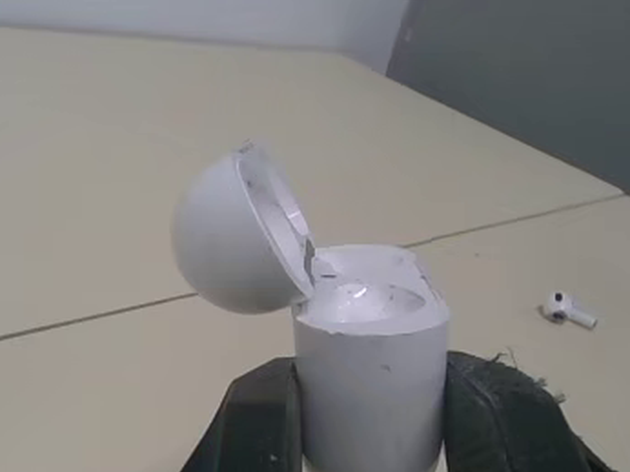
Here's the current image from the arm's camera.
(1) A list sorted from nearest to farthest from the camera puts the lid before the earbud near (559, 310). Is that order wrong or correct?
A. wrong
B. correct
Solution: B
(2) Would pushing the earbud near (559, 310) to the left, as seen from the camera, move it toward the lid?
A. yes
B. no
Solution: A
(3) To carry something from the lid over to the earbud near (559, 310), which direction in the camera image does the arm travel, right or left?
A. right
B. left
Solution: A
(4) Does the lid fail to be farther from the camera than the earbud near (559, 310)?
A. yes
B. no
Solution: A
